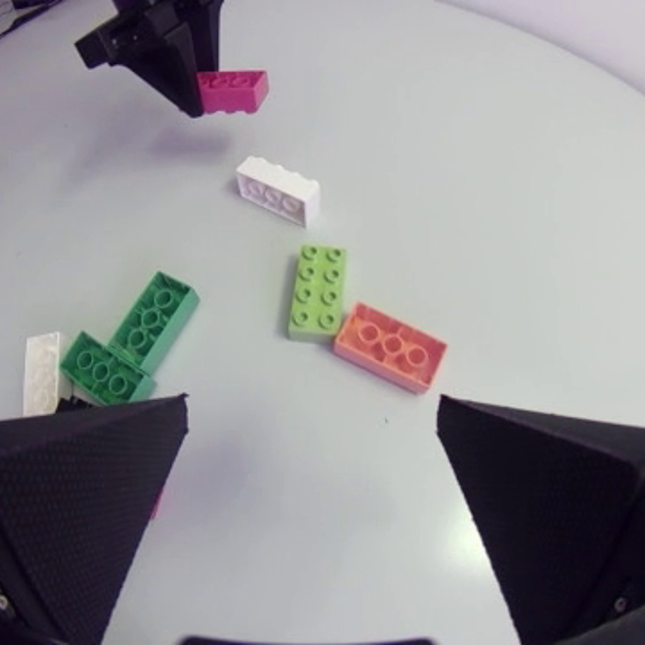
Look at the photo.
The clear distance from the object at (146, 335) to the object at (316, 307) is 6.0 centimeters.
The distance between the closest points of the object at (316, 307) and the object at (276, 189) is 3.1 centimeters.
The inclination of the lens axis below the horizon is 67 deg.
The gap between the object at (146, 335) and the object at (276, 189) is 8.7 centimeters.
